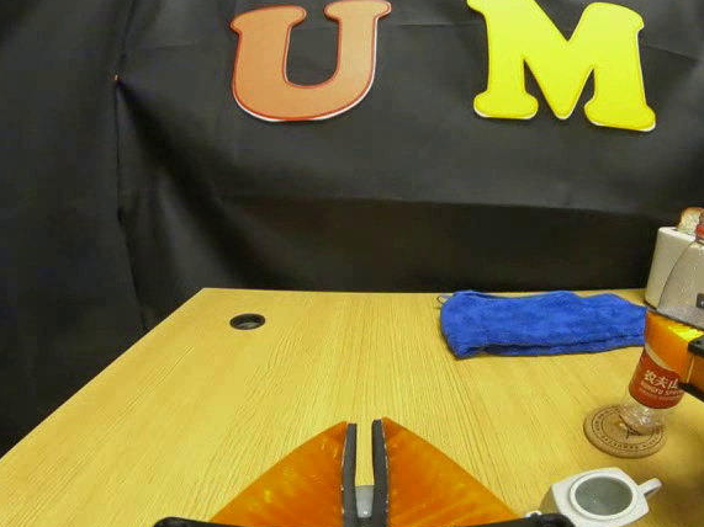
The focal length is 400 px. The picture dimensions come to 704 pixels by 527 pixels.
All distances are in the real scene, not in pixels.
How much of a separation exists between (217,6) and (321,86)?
0.342 meters

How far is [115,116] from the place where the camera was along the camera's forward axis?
0.652 meters

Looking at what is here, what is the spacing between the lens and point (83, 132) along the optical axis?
593 millimetres

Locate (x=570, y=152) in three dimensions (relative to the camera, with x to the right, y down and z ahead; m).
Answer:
(0.365, -0.215, 0.567)

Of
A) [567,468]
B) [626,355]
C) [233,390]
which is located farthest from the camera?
[626,355]

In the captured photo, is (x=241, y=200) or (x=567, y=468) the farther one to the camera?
(x=241, y=200)

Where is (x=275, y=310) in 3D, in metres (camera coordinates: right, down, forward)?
(-0.121, 0.085, 0.610)

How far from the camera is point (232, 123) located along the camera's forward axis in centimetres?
65.4

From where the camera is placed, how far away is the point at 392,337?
0.513 m

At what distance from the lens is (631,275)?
608 mm

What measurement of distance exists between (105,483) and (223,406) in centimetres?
15.1

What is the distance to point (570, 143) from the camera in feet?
1.848

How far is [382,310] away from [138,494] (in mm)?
459

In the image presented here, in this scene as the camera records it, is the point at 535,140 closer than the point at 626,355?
No

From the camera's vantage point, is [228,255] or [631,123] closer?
[631,123]

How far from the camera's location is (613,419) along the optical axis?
0.970ft

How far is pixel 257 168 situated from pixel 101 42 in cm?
49.3

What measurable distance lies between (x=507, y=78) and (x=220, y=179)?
1.785 feet

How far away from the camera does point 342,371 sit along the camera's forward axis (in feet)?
1.406

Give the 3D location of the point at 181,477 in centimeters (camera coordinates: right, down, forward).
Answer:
(-13.3, 18.5, 24.1)

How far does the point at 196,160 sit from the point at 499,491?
723 millimetres

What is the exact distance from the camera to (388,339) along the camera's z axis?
1.672ft

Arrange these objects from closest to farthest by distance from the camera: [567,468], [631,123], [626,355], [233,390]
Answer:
[567,468], [233,390], [626,355], [631,123]
